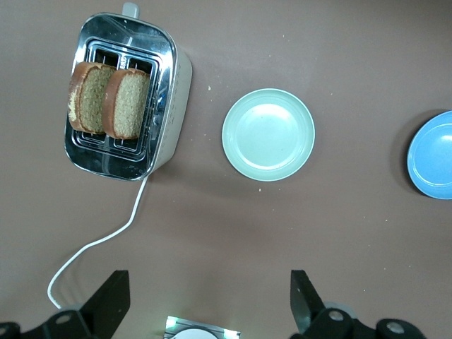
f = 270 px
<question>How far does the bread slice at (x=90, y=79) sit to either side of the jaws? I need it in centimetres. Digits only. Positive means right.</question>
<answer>-18.5</answer>
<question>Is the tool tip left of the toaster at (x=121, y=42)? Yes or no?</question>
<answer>no</answer>
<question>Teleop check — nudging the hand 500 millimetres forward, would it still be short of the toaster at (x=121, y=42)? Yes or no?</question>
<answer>no</answer>
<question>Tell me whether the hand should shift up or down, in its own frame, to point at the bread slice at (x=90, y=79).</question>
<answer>up</answer>
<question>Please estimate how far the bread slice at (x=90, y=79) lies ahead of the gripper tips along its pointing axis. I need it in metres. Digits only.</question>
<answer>0.235</answer>
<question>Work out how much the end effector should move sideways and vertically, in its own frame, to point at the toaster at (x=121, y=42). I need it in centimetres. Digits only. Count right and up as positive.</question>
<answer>(-14.7, 23.3)</answer>
